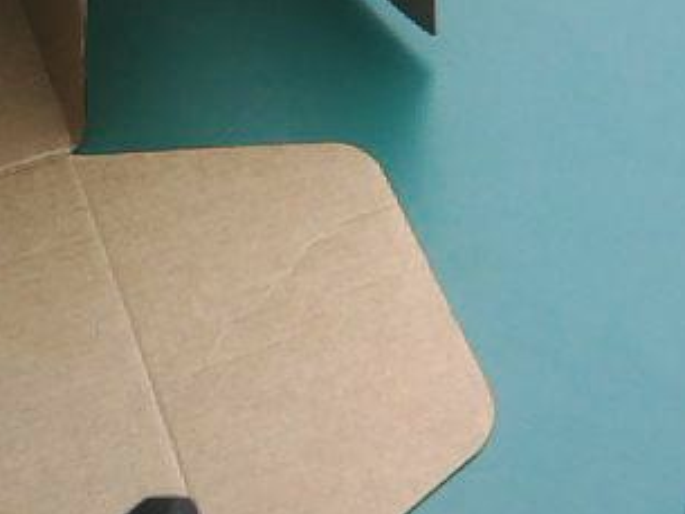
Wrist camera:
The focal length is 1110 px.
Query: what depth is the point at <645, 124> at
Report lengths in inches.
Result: 15.7 inches
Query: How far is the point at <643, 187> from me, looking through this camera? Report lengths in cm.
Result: 38.8 centimeters
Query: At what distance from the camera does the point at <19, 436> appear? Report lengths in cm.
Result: 34.6 centimeters
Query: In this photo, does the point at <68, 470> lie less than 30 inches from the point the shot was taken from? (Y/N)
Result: Y
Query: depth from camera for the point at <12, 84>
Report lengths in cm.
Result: 40.8 centimeters
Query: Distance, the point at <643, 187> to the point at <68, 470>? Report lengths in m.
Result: 0.214 meters
